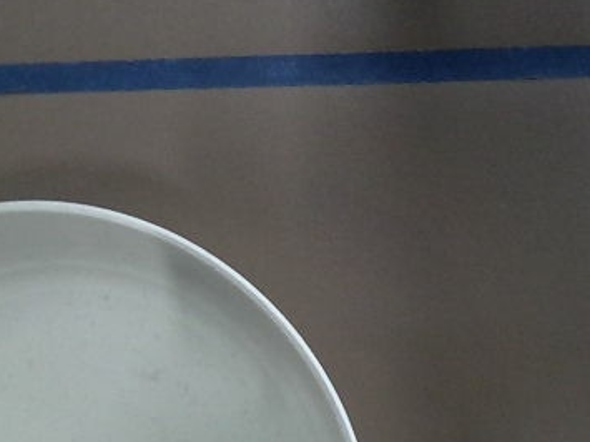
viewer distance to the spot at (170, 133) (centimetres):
25.6
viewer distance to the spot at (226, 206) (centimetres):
25.2
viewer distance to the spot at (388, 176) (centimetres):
24.2
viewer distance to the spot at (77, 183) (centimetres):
26.3
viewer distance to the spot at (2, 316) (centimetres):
26.0
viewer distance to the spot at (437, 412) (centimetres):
23.8
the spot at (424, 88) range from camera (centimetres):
24.0
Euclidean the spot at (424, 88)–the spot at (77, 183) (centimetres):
11.8
